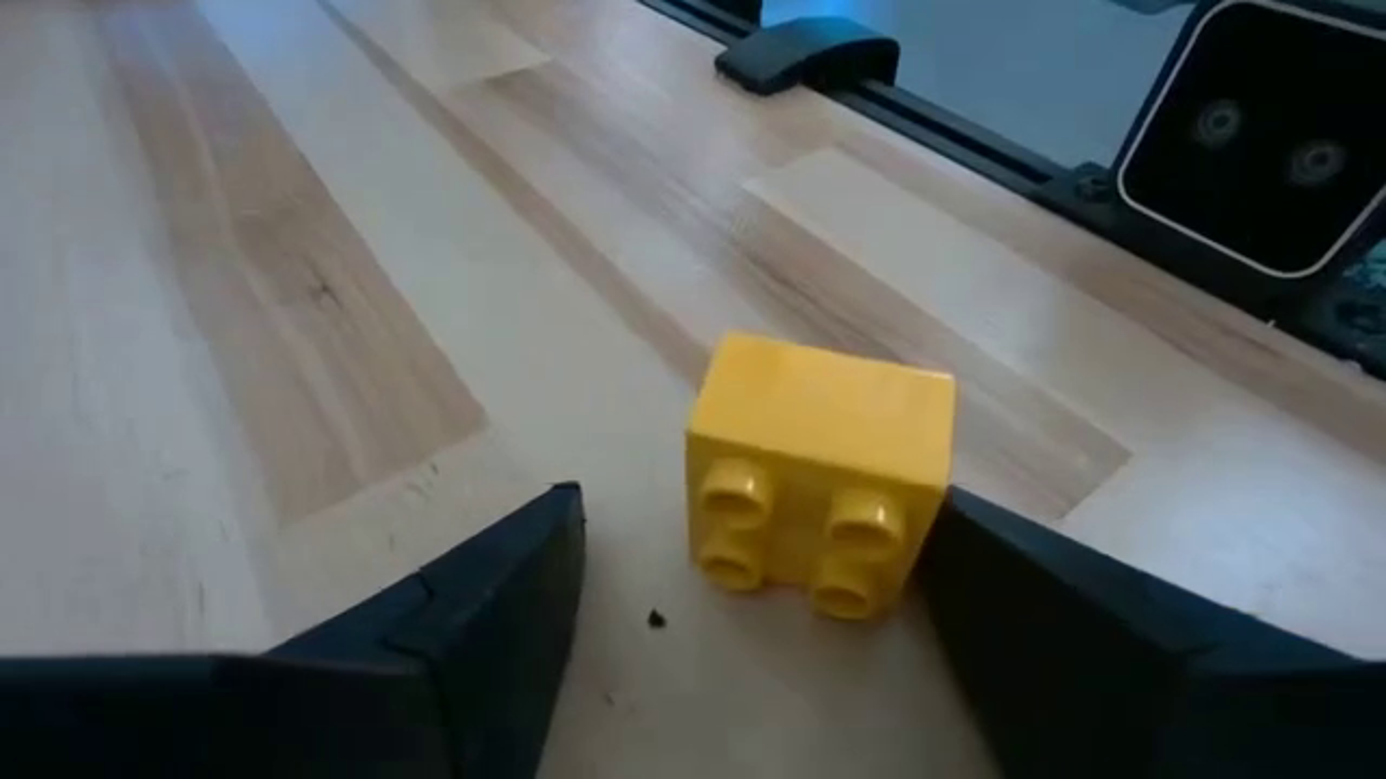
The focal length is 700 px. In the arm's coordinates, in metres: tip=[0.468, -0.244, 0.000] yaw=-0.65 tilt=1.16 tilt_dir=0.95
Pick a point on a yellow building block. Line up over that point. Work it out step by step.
Yellow building block: pixel (824, 468)
Spot straight below the gripper: (762, 518)
Gap right in the image ≈ 0.006 m
Gap up in the image ≈ -0.013 m (as if seen from straight overhead; perspective puts the point's pixel above the landing spot)
Image right, in the arm's axes = (cos(yaw), sin(yaw)) = (cos(-0.65), sin(-0.65)) = (0.796, -0.605)
Image up, in the arm's axes = (-sin(yaw), cos(yaw)) = (0.605, 0.796)
Move = gap right · image right + gap up · image up = 0.006 · (0.796, -0.605) + (-0.013) · (0.605, 0.796) = (-0.003, -0.014) m
Target = tip + move = (0.468, -0.244) + (-0.003, -0.014) = (0.465, -0.258) m
Distance to move = √((-0.003)² + (-0.014)²) = 0.014 m
Lined up before the move (within 0.02 m)? 0.014 < 0.02, so yes
